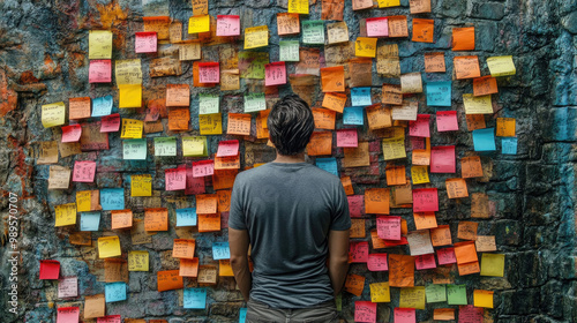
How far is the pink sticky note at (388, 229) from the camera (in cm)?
233.0
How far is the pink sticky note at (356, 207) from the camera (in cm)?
235.5
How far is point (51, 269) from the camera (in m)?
2.408
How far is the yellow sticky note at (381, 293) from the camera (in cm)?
235.2
